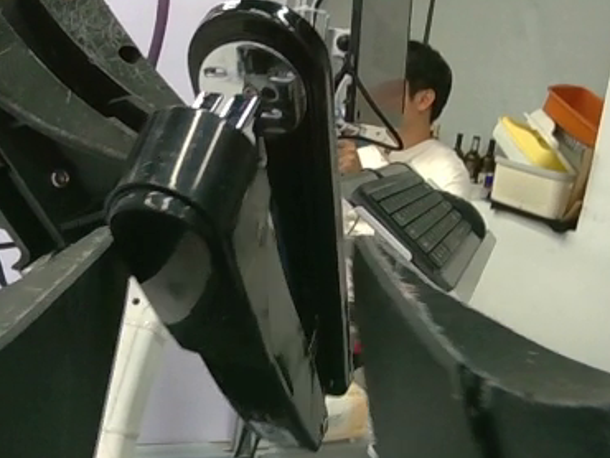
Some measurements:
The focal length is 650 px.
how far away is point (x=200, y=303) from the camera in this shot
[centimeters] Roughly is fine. It's 14 cm away.
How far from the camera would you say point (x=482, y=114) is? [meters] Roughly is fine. Maybe 3.31 m.
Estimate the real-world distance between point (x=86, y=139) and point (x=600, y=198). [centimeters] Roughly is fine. My estimate is 257 cm.
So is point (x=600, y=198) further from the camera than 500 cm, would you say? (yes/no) no
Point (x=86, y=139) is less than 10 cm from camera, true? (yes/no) no
